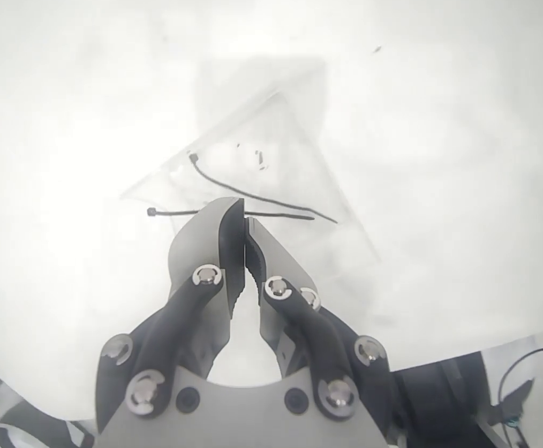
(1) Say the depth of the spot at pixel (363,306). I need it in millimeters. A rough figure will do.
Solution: 191
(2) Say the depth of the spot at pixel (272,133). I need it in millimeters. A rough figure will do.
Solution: 142
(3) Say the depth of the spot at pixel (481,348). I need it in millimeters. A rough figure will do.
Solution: 206
